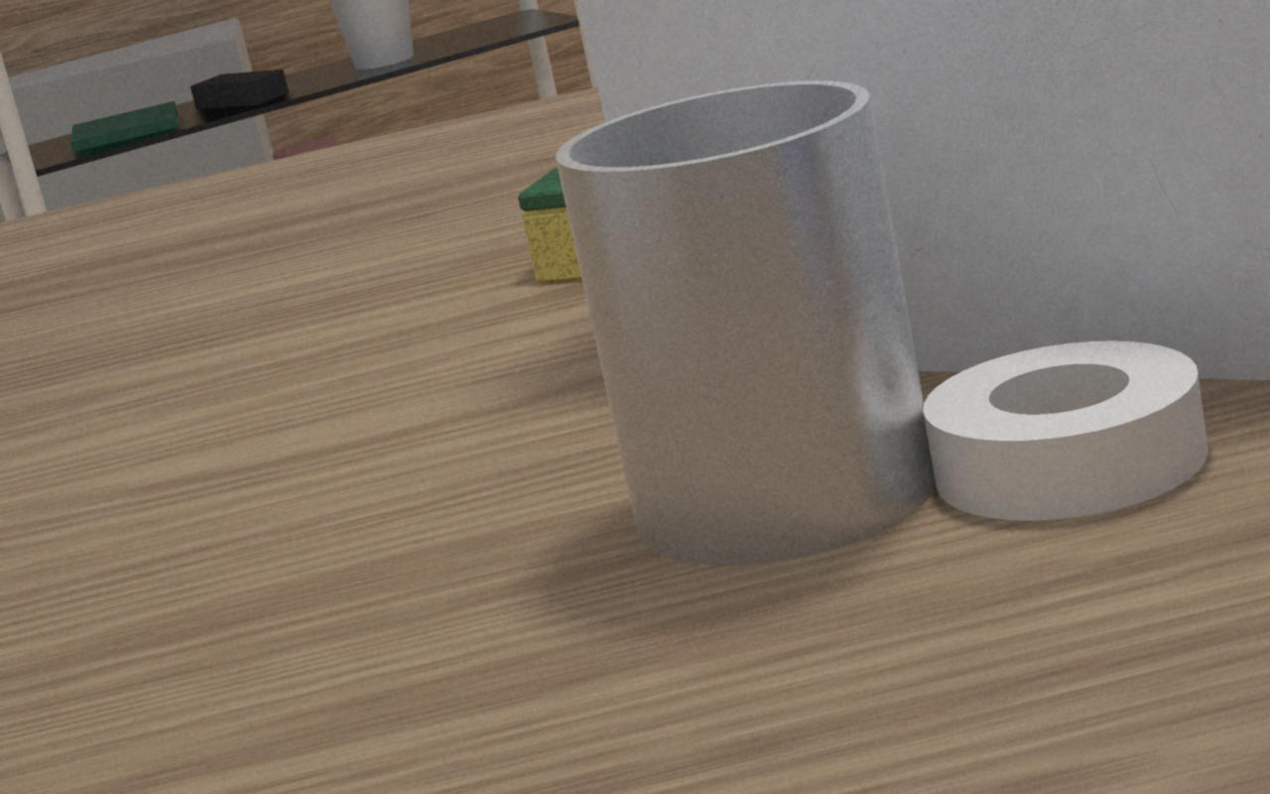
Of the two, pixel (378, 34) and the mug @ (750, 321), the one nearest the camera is the mug @ (750, 321).
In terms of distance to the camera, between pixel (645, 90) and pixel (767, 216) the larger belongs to pixel (645, 90).
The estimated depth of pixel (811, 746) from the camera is 17 inches.
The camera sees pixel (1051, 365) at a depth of 22 inches.
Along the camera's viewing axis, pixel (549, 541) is 22 inches out.
